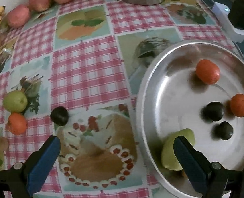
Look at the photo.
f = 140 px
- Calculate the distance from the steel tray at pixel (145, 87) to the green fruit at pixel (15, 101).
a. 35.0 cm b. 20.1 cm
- b.
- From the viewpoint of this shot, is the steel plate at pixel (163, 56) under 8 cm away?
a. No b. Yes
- a.
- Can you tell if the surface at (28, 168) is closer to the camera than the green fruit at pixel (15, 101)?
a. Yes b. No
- a.
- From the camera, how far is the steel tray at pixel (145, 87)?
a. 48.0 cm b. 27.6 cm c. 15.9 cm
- c.
